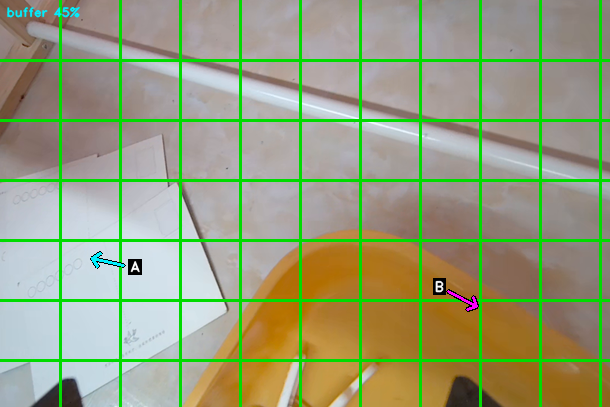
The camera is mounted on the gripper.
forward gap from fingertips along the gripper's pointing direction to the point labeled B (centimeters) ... 6
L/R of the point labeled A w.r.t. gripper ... left
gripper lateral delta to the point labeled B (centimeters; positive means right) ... 9
